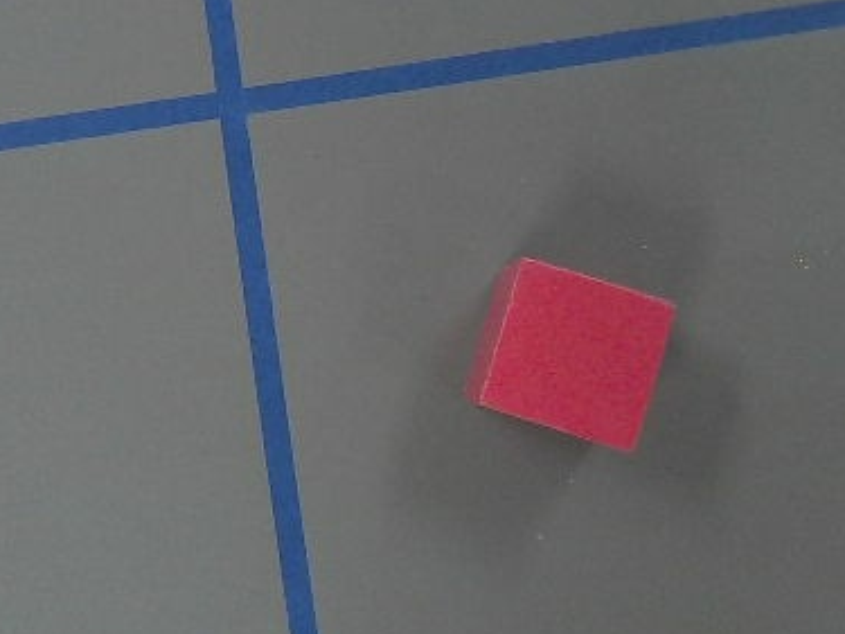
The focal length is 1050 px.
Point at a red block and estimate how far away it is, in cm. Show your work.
Pixel: (571, 346)
Edge pixels: (548, 425), (592, 278)
Size in pixels = sqrt((592 - 548)^2 + (425 - 278)^2) = 153 px
Physical size ≈ 4.9 cm
Depth = focal length * physical size / size in pixels = 1050 * 4.9 / 153 = 33.6 cm
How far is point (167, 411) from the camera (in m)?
0.388
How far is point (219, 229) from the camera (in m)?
0.390
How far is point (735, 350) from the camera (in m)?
0.380
